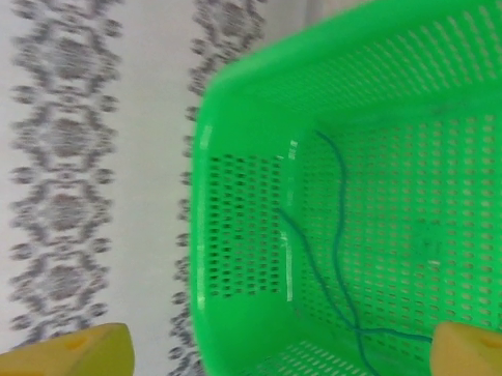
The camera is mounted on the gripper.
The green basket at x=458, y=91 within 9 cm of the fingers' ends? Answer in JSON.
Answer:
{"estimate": false}
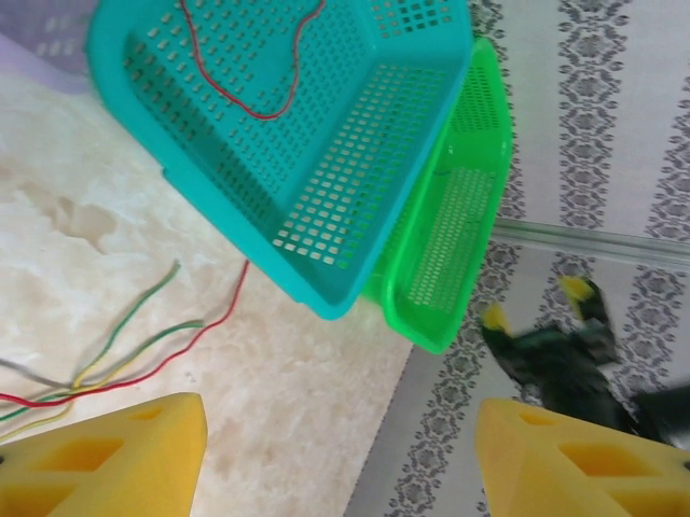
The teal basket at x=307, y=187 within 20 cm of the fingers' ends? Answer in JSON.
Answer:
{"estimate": false}
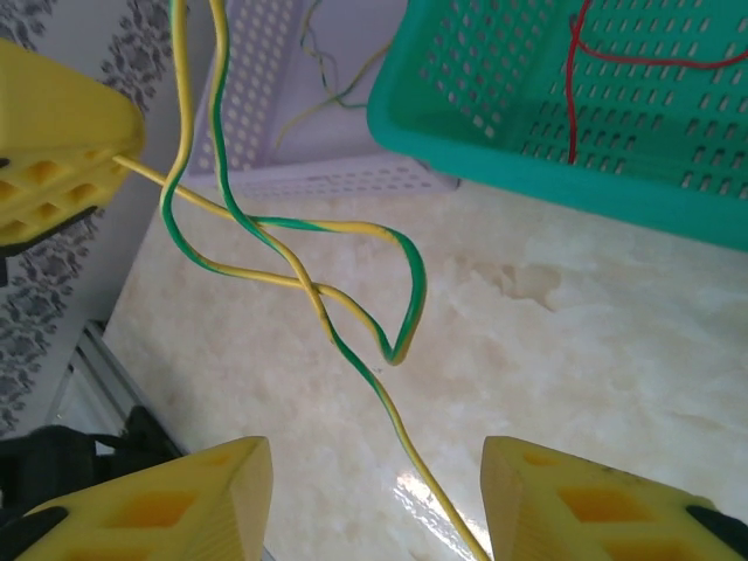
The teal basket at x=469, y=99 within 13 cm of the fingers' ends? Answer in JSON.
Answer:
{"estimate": false}
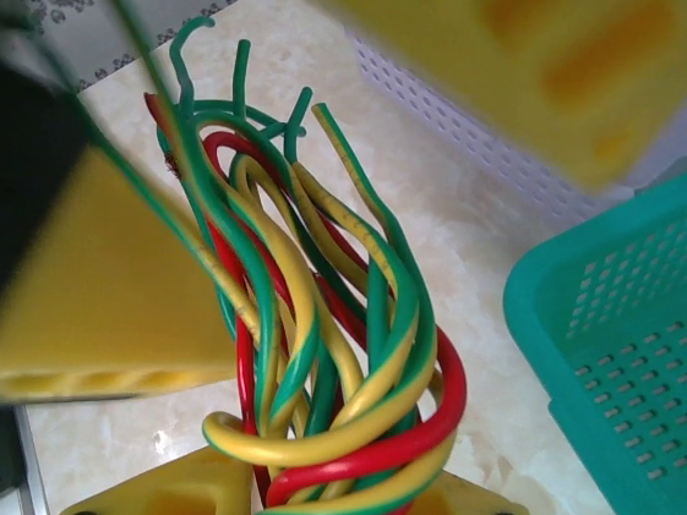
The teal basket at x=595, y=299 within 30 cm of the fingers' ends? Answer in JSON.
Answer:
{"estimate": true}
